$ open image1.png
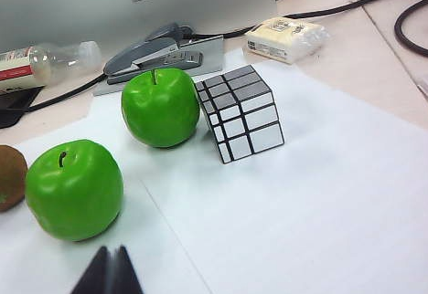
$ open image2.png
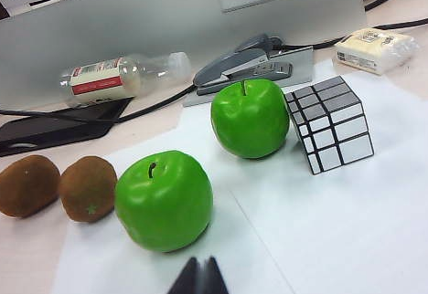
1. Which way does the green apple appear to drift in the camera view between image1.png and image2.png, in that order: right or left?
right
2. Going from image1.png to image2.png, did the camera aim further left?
yes
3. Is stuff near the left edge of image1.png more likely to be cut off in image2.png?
no
